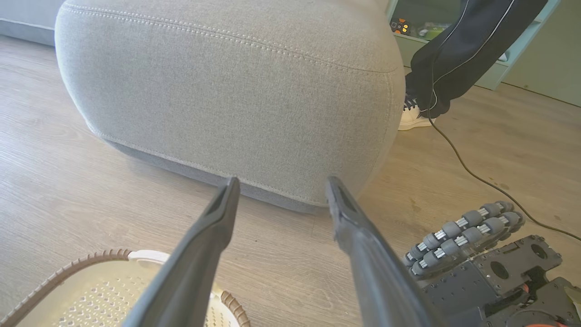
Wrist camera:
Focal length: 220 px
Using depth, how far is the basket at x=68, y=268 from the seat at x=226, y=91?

0.260 meters

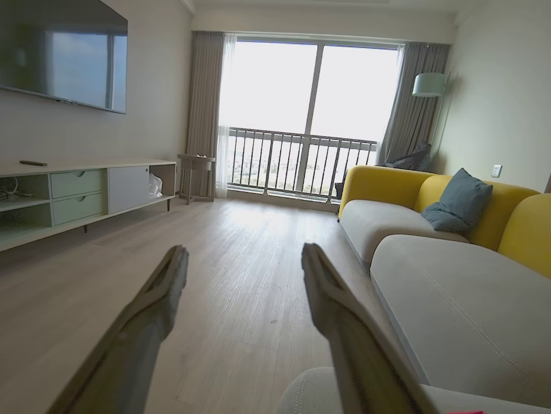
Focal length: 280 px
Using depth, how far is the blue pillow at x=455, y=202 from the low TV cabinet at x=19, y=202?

2.202 meters

